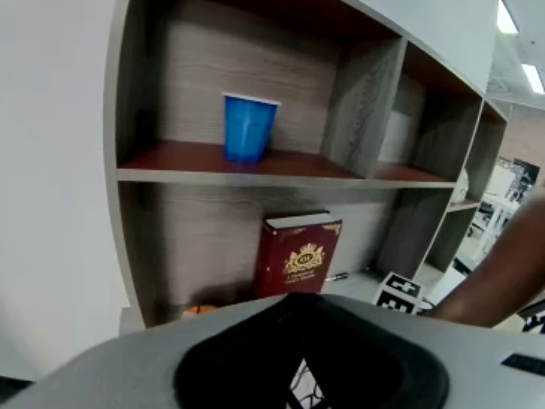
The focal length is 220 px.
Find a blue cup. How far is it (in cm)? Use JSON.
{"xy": [247, 127], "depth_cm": 24.8}
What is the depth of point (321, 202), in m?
0.476
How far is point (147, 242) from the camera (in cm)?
33.6
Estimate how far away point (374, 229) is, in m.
0.605
